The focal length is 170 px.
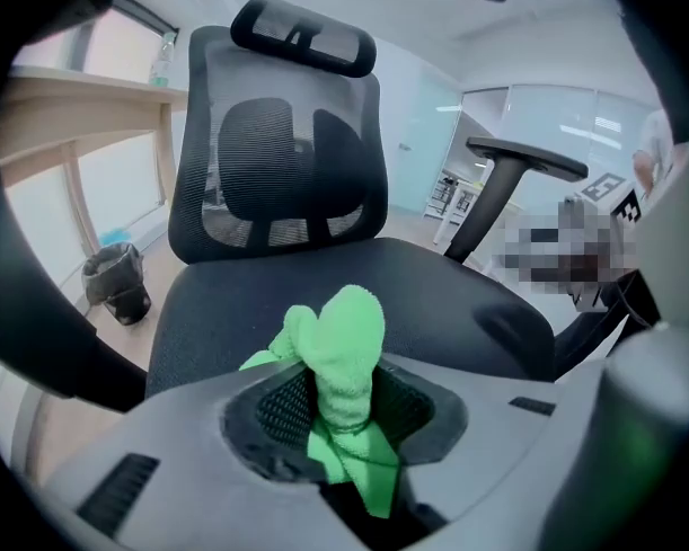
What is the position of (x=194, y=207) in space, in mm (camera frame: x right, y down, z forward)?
(-238, -106, 208)

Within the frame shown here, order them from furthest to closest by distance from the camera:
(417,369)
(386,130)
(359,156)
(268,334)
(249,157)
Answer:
(386,130) → (359,156) → (249,157) → (268,334) → (417,369)

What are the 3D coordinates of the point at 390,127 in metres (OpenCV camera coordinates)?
(0.666, -2.155, 1.954)

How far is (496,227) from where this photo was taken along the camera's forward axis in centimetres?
145.4

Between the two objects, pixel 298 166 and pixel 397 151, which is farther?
pixel 397 151

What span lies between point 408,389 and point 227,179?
33.8cm

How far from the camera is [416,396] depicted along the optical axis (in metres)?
0.060

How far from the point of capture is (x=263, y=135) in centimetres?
23.1

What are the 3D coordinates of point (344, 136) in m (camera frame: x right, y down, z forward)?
(-0.001, -0.319, 0.325)

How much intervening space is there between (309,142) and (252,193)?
0.516ft

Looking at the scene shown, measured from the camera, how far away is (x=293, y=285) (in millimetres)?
236

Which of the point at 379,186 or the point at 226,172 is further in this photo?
the point at 379,186

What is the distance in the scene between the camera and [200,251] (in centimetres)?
24.2

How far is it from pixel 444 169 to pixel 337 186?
10.180 ft

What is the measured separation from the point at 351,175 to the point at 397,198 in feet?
8.933

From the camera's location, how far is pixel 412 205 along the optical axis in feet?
9.135

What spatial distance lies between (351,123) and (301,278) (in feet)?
1.254

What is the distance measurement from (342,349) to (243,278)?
0.707ft

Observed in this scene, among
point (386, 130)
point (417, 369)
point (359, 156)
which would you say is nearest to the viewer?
point (417, 369)

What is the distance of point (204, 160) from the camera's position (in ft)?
0.621

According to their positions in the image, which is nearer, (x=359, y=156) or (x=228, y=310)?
(x=228, y=310)

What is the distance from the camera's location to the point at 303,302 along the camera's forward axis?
0.707ft

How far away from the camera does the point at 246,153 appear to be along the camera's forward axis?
22.5 centimetres
